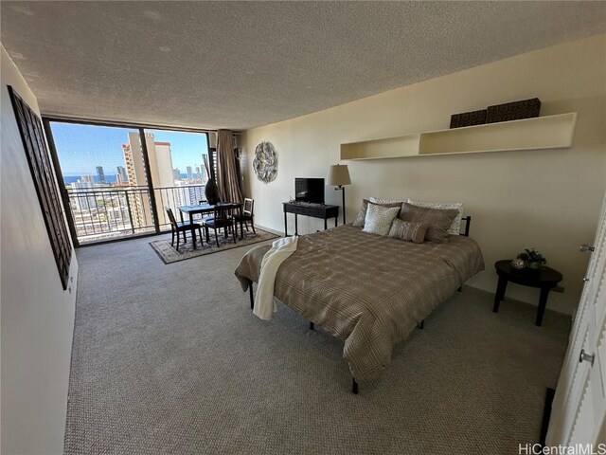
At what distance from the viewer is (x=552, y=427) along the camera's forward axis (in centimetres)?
121

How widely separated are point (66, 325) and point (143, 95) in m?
2.78

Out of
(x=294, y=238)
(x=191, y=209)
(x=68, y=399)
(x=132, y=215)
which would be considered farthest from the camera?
(x=132, y=215)

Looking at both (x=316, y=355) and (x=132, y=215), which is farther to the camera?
(x=132, y=215)

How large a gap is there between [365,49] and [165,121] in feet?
14.1

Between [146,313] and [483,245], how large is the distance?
12.3 ft

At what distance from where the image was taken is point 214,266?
12.3 feet

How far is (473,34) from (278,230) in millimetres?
4588

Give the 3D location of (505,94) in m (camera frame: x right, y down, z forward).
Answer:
(2.02, -1.33, 2.47)

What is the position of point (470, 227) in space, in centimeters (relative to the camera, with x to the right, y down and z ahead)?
(194, -1, 288)

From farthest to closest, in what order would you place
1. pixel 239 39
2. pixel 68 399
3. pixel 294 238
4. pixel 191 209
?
1. pixel 191 209
2. pixel 294 238
3. pixel 239 39
4. pixel 68 399

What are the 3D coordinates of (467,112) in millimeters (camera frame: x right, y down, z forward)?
(1781, -1247, 2691)

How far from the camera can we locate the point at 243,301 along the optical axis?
277 centimetres

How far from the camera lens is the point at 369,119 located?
3.63m

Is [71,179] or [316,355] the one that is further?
[71,179]

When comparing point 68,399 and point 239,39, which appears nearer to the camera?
point 68,399

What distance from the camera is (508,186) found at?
8.40ft

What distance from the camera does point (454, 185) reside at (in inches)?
116

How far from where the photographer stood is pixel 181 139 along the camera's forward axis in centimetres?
607

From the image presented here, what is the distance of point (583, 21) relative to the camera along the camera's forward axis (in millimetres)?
1806

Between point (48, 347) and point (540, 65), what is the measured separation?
169 inches

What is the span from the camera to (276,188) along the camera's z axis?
564cm

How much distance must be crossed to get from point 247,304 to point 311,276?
1135 mm
